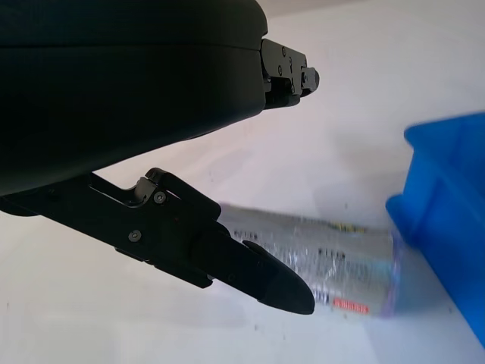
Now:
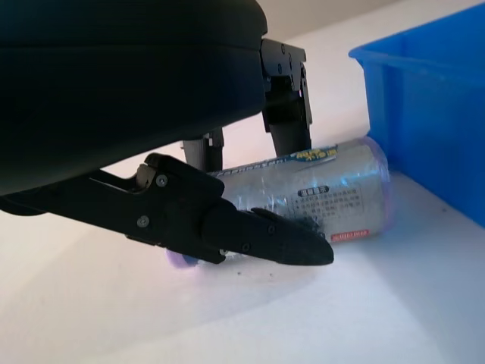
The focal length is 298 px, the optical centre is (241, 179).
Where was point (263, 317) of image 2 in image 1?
out of view
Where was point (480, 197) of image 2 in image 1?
out of view
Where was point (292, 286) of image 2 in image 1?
[303, 354]
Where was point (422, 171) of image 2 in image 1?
[444, 271]
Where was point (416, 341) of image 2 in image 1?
out of view
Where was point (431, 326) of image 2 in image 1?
out of view
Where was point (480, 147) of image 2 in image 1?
out of view
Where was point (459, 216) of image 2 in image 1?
[465, 326]
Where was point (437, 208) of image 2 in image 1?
[447, 309]
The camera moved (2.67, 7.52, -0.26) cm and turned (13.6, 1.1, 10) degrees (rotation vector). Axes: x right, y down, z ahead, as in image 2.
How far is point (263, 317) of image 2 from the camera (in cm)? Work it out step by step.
In image 1: out of view, so can't triangulate
Estimated depth ≈ 13.3 cm
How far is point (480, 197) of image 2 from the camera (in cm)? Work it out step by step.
In image 1: out of view, so can't triangulate
Estimated depth ≈ 13.0 cm
